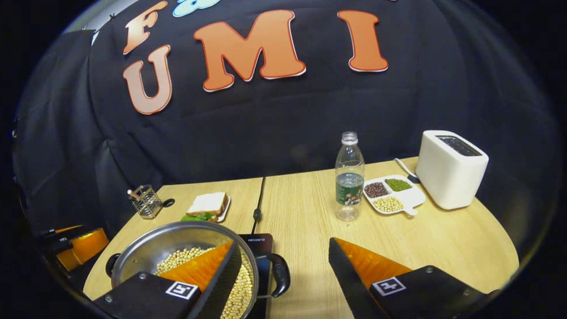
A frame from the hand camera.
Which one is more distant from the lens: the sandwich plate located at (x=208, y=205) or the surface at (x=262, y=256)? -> The sandwich plate located at (x=208, y=205) is the farther one.
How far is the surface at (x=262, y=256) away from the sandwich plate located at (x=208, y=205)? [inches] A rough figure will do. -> Roughly 10 in.
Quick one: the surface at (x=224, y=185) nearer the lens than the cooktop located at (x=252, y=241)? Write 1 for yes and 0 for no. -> 0
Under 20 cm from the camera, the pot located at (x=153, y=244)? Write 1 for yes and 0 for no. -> 0
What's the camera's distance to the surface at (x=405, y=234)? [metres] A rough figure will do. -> Roughly 0.30 m from the viewpoint.
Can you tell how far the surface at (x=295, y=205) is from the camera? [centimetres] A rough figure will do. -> Approximately 47 cm.
